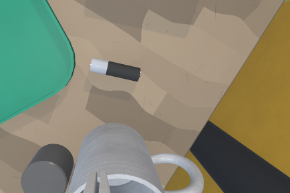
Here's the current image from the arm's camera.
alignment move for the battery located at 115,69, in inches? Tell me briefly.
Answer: Jog 0.5 inches right and 2.4 inches up.
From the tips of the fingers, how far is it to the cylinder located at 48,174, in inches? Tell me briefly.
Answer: That's about 3.4 inches.
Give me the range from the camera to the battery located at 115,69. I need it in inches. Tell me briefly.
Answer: Depth: 9.0 inches.
